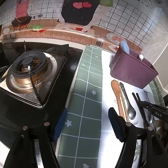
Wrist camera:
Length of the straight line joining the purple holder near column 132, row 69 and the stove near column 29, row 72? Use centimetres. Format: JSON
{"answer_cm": 29.3}
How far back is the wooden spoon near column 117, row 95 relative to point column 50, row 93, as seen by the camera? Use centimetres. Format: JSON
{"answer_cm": 4.7}
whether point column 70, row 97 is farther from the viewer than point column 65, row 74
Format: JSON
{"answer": false}
